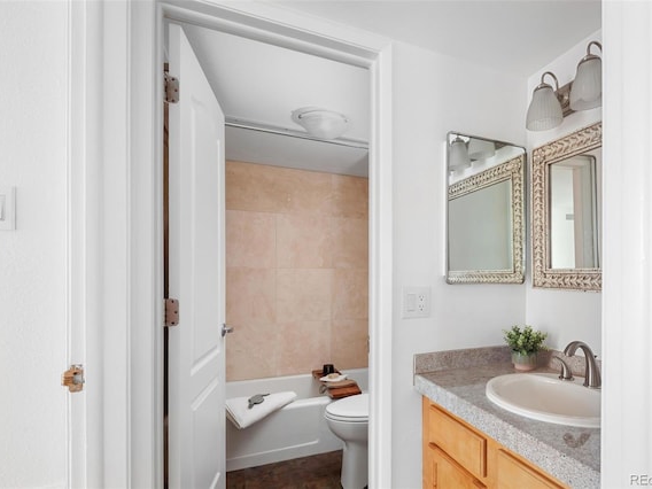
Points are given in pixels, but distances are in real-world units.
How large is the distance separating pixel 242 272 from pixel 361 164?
1.30 m

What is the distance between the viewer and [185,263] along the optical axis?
125 cm

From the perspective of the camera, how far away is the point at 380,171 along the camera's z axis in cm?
129

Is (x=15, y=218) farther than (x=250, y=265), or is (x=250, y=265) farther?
(x=250, y=265)

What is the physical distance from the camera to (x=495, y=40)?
132 centimetres

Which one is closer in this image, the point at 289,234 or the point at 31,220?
the point at 31,220

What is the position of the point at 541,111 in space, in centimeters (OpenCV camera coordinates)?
(83, -51, 135)

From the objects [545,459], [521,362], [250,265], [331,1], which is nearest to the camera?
[545,459]

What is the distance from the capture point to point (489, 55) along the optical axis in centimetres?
141

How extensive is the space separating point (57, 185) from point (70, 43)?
1.19 ft

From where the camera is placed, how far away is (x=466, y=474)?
111 cm

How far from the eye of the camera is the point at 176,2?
3.54 ft

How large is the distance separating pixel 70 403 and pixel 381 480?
1027 mm

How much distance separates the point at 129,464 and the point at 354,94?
1.76 metres

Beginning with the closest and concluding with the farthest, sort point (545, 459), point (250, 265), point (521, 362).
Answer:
point (545, 459), point (521, 362), point (250, 265)

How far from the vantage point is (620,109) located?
17.3 inches

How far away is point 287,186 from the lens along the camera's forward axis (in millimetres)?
3015

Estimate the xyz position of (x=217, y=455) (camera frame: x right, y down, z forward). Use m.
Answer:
(-0.48, 0.94, 1.61)

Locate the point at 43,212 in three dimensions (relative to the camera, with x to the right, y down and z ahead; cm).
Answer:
(-72, -8, 93)

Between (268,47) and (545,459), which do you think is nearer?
(545,459)

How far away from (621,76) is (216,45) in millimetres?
1422

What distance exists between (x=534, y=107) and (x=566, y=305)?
0.79 meters

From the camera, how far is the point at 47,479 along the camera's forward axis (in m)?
0.94
